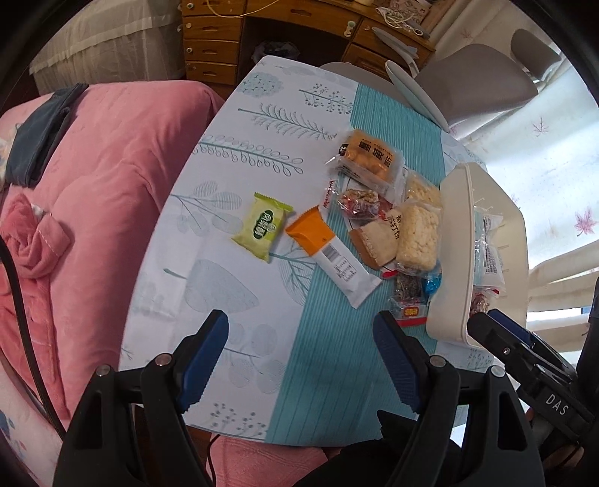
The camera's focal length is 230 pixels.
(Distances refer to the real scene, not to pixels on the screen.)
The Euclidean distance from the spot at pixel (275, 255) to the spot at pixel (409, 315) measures 20 centimetres.
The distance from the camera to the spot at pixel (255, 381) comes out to 24 centimetres.
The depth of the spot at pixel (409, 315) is 28 centimetres.
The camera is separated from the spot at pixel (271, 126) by 32 centimetres.
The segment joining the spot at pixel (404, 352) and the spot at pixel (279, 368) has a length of 20 centimetres.
